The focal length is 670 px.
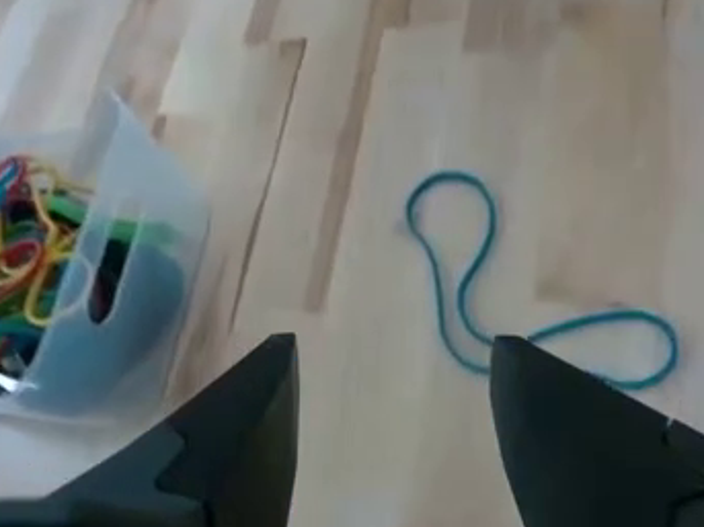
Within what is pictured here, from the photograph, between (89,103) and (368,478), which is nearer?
(368,478)

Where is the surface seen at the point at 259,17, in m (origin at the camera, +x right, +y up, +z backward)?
(-0.054, 0.143, -0.380)

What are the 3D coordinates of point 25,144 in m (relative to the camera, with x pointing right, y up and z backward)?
(-0.206, 0.075, -0.412)

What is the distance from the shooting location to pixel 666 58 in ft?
0.917

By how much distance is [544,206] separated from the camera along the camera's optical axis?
0.896ft

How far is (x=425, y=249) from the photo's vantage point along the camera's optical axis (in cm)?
28.5

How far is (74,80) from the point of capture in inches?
16.54

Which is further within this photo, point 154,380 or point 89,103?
point 89,103

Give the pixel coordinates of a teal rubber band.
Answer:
(462,296)

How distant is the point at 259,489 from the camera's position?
0.075 meters

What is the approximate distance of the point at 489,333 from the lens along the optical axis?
261 mm

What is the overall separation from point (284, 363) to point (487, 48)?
0.261 metres

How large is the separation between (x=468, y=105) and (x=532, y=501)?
241 mm

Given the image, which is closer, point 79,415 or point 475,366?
point 475,366

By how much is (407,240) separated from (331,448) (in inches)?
3.63

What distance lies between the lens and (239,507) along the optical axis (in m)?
0.067

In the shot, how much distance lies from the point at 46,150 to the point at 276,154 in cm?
16.6

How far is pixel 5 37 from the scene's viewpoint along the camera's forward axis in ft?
1.543
